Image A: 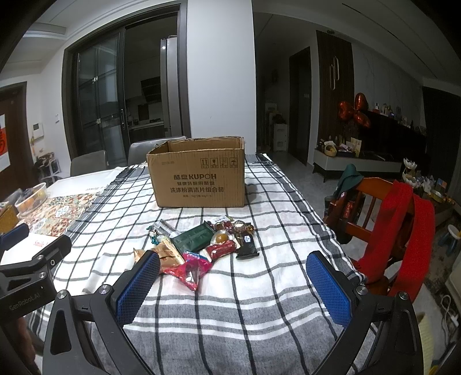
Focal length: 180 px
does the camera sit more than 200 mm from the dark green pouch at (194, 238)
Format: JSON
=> {"estimate": true}
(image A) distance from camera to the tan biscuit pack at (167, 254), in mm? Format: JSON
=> {"estimate_mm": 281}
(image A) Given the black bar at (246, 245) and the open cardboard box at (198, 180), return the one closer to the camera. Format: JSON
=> {"estimate": "black bar"}
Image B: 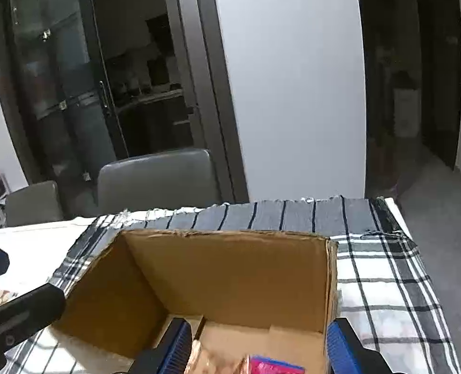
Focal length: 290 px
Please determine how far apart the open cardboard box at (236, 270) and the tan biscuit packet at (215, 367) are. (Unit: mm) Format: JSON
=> {"estimate_mm": 105}
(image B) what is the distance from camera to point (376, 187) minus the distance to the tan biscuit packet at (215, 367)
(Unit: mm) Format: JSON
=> {"estimate_mm": 1355}
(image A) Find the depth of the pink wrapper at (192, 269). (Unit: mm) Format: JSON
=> {"estimate_mm": 254}
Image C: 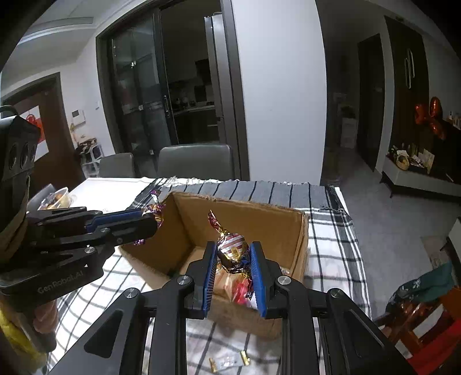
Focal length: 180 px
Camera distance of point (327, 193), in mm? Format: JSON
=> {"estimate_mm": 504}
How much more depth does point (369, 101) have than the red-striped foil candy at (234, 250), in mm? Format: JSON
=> {"estimate_mm": 1734}
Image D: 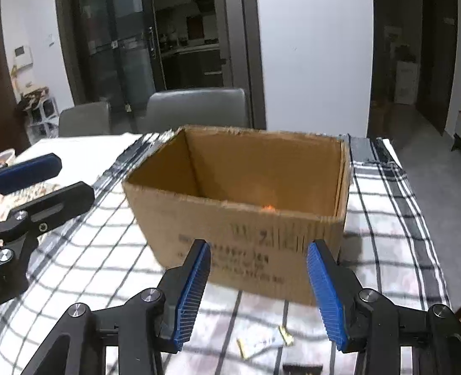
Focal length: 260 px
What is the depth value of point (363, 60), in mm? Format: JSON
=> {"estimate_mm": 1083}
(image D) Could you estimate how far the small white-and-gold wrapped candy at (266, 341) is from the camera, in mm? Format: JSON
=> {"estimate_mm": 242}
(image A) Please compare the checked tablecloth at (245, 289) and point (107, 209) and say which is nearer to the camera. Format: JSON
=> {"estimate": "checked tablecloth at (245, 289)"}
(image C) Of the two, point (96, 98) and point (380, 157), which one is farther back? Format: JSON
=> {"estimate": "point (380, 157)"}
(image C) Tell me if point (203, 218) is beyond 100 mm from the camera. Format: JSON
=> {"estimate": true}
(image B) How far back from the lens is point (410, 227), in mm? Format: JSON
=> {"estimate_mm": 1537}
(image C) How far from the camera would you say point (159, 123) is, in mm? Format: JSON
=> {"estimate_mm": 1509}
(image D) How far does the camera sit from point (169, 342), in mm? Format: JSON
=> {"estimate_mm": 66}
